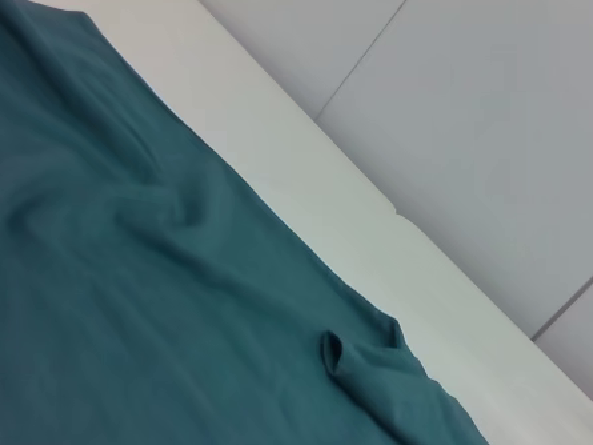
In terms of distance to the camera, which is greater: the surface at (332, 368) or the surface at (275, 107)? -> The surface at (275, 107)
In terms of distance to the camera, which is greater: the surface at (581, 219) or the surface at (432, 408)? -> The surface at (581, 219)
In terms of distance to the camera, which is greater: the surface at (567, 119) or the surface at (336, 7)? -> The surface at (336, 7)
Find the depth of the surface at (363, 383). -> 45.7 centimetres
